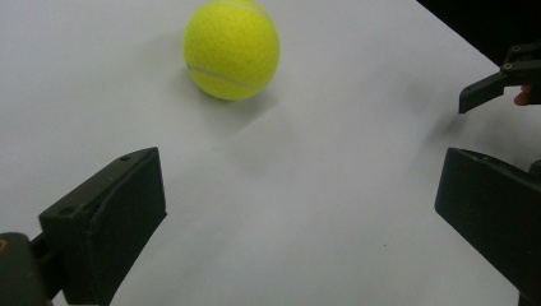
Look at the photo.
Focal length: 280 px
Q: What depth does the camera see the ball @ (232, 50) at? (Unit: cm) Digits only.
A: 16.2
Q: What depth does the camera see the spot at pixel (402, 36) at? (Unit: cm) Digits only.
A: 34.2
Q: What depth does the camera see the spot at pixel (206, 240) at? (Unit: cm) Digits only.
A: 16.3
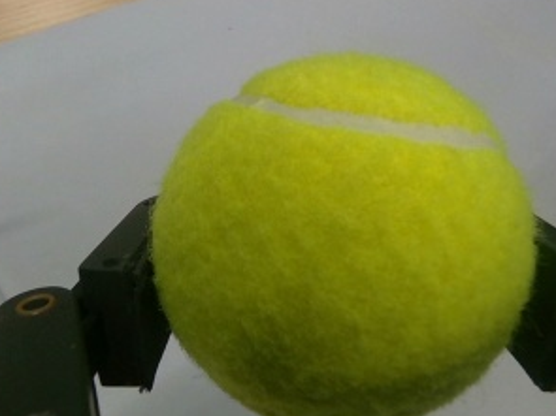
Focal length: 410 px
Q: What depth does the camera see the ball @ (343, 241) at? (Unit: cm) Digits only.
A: 4.1
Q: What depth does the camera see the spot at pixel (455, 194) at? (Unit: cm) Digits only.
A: 4.3
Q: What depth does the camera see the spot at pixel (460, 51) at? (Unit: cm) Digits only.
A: 36.6
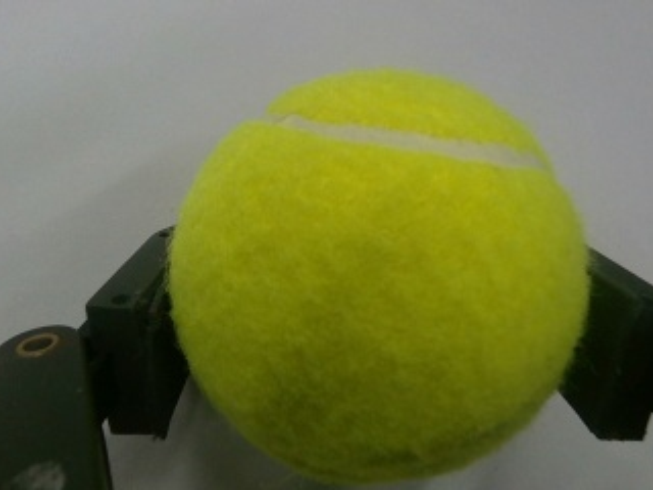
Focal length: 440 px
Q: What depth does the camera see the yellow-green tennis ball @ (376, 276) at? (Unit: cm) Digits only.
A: 4.2
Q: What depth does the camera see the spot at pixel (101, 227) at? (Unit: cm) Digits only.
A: 10.6
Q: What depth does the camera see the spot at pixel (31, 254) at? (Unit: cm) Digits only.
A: 10.1
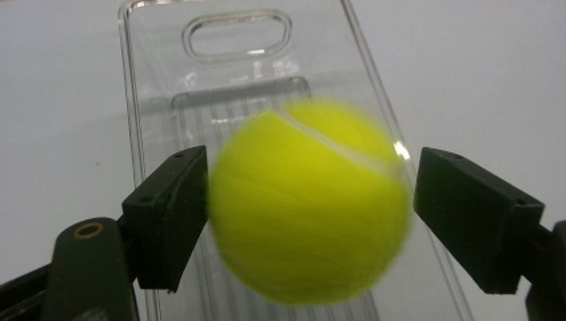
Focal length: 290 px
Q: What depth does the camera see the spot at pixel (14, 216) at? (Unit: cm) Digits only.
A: 16.5
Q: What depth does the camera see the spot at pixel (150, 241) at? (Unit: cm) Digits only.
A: 6.8
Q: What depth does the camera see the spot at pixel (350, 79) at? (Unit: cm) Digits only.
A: 21.3
